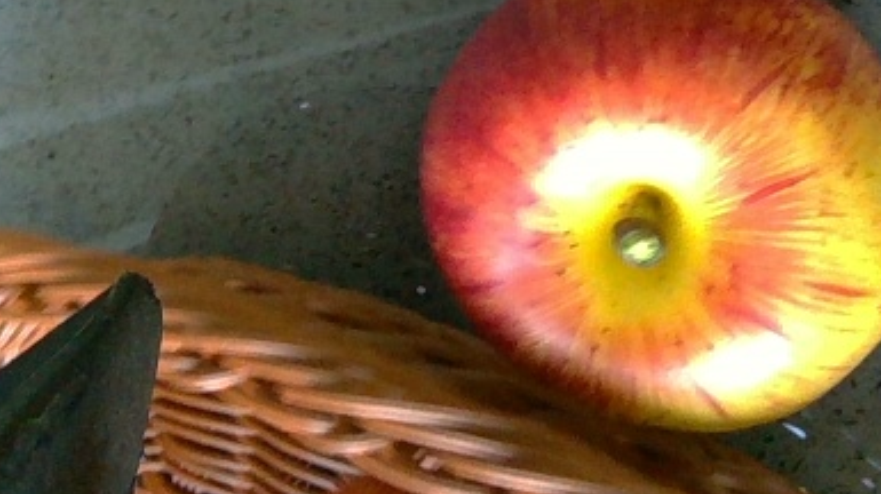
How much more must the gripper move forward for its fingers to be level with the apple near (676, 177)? 0.8 inches
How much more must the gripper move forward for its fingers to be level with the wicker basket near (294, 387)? 0.8 inches
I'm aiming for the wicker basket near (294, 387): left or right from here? Left
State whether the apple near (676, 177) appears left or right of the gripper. Right
